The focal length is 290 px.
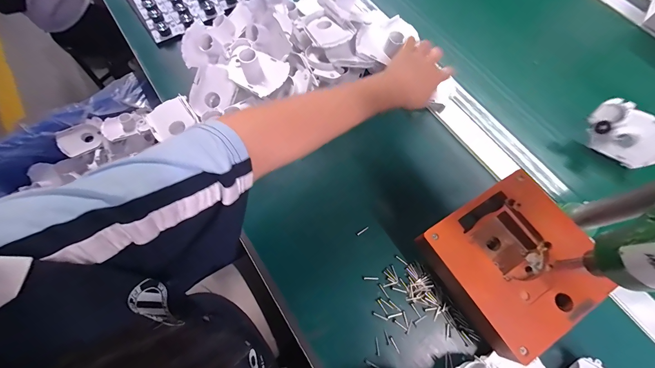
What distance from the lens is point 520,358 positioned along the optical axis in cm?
27.6

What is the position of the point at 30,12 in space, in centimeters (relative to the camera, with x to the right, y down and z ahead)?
(-75.3, -43.5, 72.5)

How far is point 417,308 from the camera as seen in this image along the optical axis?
0.35 meters

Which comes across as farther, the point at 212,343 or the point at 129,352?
the point at 212,343

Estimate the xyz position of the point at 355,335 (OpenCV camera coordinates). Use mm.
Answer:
(34, 183, 344)

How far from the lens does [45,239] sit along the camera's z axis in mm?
156

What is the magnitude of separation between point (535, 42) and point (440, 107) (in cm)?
114.5

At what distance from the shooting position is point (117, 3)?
541 millimetres

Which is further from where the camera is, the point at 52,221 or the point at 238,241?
the point at 238,241

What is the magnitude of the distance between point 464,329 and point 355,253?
0.507 ft

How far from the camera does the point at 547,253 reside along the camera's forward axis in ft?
1.03

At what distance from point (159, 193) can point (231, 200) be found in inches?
2.49

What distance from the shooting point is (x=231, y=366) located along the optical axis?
220 millimetres

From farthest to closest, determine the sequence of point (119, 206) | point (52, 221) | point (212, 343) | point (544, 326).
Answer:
point (544, 326)
point (212, 343)
point (119, 206)
point (52, 221)

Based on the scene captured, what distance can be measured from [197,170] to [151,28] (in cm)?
43.4

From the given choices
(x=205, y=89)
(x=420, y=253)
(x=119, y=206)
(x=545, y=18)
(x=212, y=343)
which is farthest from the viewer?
(x=545, y=18)

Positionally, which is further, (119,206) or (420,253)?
(420,253)

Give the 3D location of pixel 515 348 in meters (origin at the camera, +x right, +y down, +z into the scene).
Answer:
(0.184, 0.161, 0.280)

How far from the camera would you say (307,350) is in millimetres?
338

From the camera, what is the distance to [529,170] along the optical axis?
17.16 inches

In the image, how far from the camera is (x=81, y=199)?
0.18 metres

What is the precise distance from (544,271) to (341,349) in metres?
0.24

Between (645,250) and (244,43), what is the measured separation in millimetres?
481
